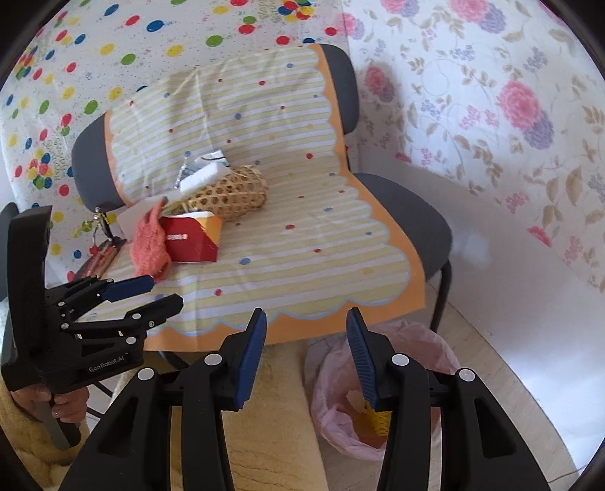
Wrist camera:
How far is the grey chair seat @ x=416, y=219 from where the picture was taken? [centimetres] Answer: 32.9 centimetres
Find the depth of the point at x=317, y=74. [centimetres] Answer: 40.9 centimetres
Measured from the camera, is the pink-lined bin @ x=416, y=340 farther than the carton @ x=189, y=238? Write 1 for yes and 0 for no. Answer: 1
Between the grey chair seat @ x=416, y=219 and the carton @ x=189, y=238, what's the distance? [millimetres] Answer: 345 millimetres
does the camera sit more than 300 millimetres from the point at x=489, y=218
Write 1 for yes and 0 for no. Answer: 1
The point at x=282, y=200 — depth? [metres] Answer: 0.460 metres
